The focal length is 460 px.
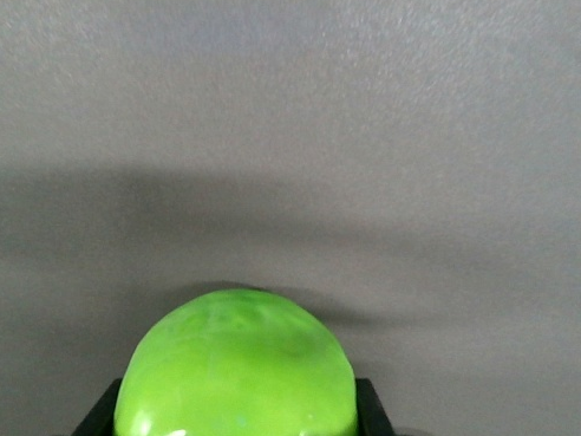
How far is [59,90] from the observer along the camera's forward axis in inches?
5.84

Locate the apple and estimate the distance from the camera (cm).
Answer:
[230, 399], 10.4 cm

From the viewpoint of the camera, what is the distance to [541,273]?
16.9 cm

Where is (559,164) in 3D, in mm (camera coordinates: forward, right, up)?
(161, 91, 18)

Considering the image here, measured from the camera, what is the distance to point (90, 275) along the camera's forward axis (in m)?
0.16

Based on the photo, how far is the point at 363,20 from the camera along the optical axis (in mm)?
148

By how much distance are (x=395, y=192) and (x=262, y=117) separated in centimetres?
5.2

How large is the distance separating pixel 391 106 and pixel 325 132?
2.3 cm

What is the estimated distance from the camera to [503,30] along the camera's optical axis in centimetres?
15.1

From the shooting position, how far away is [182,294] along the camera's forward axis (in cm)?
16.4

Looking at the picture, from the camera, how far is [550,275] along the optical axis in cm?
16.9

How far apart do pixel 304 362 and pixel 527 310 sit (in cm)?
10.1

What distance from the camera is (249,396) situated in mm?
105

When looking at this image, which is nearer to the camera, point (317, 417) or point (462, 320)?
point (317, 417)

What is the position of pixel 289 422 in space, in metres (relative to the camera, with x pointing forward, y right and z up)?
(0.104, 0.000, -0.048)

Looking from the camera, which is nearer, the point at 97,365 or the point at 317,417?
the point at 317,417

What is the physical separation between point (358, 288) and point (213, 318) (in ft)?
0.21
